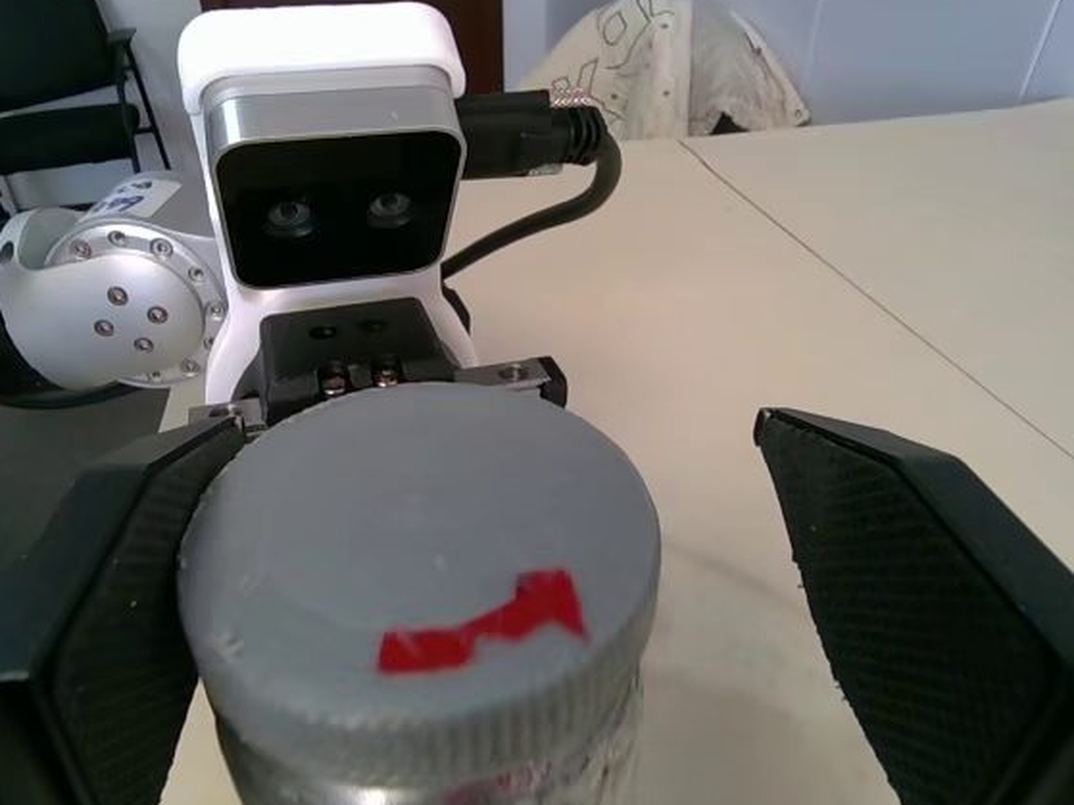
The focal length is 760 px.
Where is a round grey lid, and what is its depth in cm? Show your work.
Pixel: (389, 515)
Edges: (182, 604), (658, 563)
Apparent size = √((658 - 182)² + (604 - 563)²) = 478 px
True size ≈ 4.4 cm
Distance from the camera = focal length · true size / apparent size = 760 · 4.4 / 478 = 7.0 cm
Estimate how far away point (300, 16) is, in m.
0.126
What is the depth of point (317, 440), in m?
0.086
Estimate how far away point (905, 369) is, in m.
0.377
